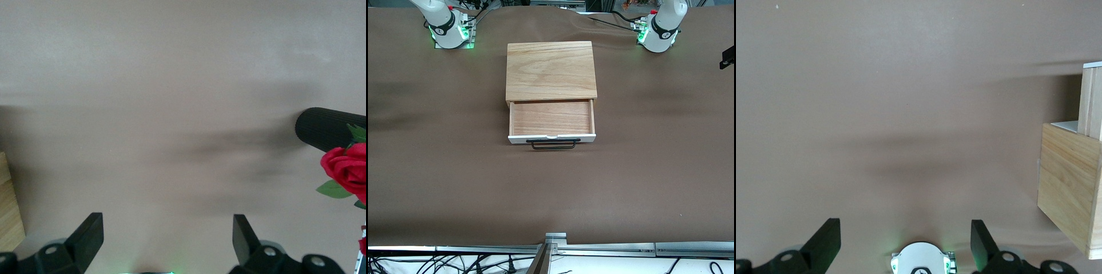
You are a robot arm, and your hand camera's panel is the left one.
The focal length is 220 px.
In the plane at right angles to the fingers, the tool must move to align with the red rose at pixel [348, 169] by 18.3 cm to the right and 1.9 cm up.
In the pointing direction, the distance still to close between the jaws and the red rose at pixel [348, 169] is 6.5 cm.
